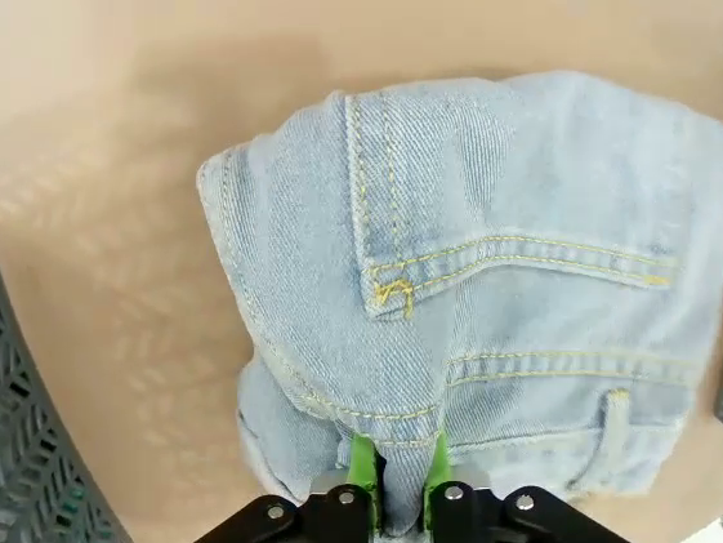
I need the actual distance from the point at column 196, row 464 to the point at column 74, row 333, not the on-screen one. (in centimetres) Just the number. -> 9.8
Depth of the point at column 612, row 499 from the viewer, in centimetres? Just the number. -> 29.3
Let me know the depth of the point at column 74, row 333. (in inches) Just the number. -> 8.1
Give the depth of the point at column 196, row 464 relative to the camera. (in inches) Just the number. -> 9.3
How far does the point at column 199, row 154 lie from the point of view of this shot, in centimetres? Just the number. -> 18.9
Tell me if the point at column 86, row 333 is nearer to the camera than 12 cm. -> No.
